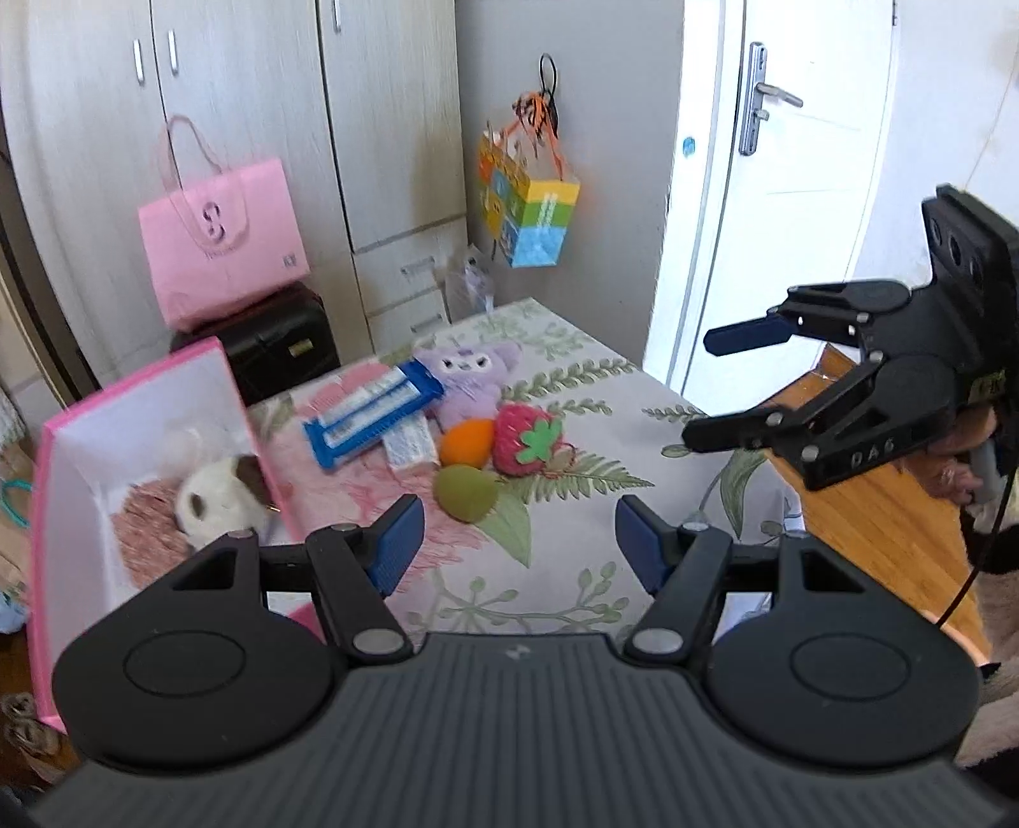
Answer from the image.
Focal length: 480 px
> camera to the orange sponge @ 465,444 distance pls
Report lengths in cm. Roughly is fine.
about 38 cm
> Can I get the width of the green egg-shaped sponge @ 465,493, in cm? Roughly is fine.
about 5 cm
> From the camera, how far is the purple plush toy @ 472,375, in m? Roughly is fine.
about 0.44 m
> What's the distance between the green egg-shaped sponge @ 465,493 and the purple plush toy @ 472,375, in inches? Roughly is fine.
about 5 in
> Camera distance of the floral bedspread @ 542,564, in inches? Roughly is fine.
about 13 in
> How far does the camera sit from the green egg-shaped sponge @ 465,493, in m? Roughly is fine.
about 0.35 m
